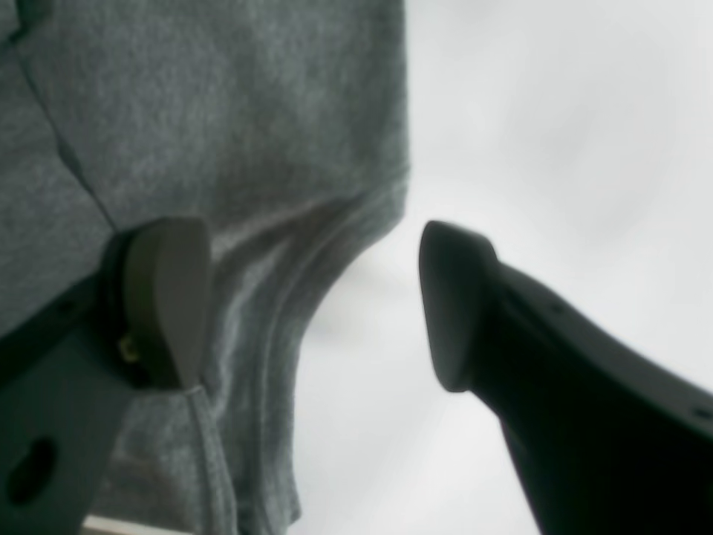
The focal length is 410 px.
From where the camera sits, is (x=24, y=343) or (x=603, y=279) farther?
(x=603, y=279)

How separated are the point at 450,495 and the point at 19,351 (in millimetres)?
213

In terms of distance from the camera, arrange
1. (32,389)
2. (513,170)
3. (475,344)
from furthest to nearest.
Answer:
(513,170), (475,344), (32,389)

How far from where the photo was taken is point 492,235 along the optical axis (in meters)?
0.200

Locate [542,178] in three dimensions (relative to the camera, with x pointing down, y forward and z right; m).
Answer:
(-0.041, 0.199, 0.085)

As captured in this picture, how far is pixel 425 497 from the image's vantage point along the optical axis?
0.700 ft

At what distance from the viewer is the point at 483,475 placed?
0.216 metres

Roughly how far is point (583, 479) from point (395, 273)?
0.135 metres

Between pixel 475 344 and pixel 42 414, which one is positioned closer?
pixel 42 414

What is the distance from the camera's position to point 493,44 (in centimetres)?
18.8

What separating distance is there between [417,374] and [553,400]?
13.8 centimetres

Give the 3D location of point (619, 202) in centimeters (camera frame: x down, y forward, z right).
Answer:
(-3.1, 20.6, 12.3)

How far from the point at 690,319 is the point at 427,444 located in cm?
14.4

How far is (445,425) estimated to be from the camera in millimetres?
209

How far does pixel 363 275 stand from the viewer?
0.638ft

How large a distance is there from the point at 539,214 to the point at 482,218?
1.08 inches

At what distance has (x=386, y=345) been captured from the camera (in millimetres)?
200

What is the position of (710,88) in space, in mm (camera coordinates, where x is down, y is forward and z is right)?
(-83, 204, 162)

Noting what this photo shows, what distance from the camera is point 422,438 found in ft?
0.685

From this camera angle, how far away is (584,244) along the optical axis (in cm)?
20.7

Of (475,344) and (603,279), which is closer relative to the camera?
(475,344)

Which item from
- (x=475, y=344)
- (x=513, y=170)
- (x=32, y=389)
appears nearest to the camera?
(x=32, y=389)

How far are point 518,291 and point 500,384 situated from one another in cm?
1.9
